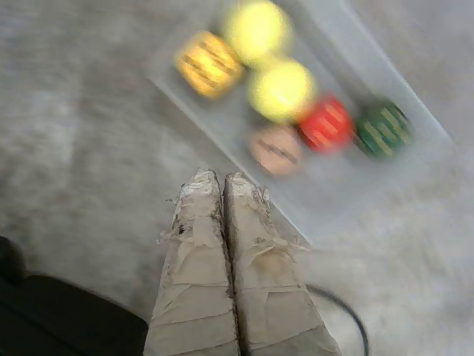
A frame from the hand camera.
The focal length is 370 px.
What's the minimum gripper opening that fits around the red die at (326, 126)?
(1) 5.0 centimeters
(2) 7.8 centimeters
1
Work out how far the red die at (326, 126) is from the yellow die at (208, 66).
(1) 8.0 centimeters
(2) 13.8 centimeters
2
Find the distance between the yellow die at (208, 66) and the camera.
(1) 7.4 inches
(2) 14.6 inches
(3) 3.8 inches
2
